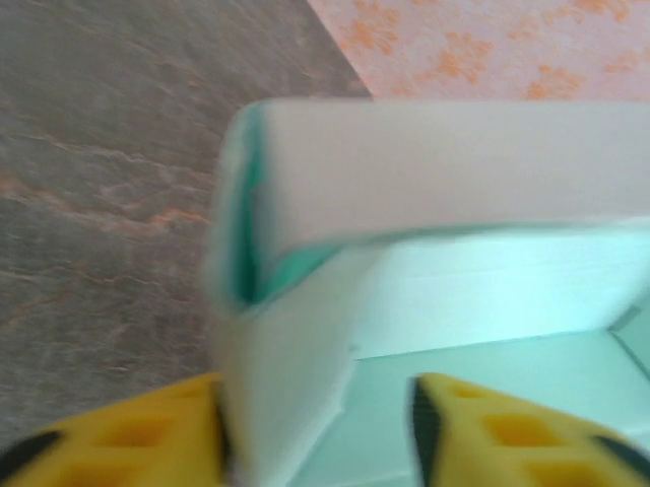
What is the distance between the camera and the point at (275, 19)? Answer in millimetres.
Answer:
337 millimetres
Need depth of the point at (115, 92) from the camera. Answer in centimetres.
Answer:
21.9 centimetres
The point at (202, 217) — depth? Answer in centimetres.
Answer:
24.9 centimetres
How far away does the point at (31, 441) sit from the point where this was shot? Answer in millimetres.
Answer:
61 millimetres
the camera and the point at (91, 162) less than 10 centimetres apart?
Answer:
No
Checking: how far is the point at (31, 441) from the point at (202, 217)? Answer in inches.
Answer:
7.7 inches
